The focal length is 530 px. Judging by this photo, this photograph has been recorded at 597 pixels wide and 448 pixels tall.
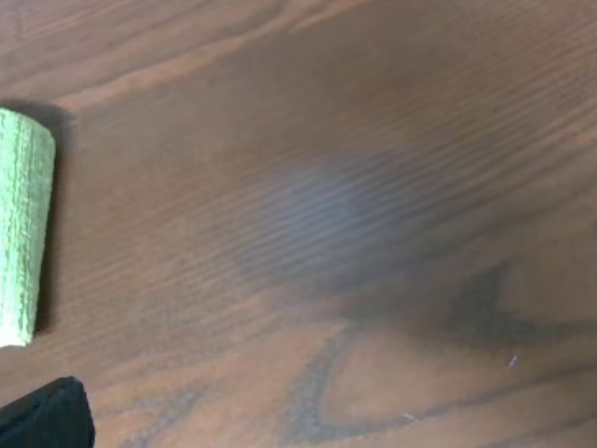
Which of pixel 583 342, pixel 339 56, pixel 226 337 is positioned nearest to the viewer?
pixel 583 342

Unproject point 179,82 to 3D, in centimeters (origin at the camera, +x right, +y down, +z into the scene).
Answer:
(-7.2, -8.6, 32.9)

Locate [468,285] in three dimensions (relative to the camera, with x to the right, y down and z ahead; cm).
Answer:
(8.1, 2.9, 24.8)

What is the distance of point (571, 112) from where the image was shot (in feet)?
0.878

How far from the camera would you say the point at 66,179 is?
0.319 metres

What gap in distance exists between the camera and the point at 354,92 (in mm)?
300

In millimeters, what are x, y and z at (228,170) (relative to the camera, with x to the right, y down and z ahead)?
(-38, -29, 298)

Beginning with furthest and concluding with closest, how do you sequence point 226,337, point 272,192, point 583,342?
point 272,192, point 226,337, point 583,342

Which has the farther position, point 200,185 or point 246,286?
point 200,185

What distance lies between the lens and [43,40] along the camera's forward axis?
366 millimetres

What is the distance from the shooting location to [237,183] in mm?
294

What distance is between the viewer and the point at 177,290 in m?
0.278

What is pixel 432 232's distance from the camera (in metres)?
0.260

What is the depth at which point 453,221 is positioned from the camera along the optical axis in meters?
0.260

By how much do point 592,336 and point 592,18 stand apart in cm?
17.9

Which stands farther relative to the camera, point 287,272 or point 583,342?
point 287,272

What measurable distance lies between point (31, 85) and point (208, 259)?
17.8 centimetres

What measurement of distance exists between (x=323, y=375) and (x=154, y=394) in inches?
3.27

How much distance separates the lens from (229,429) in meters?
0.248

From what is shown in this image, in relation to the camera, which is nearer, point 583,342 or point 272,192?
point 583,342

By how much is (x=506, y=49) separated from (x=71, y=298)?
27.3 centimetres

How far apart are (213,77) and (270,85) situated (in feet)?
0.122

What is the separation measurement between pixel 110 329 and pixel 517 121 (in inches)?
9.35
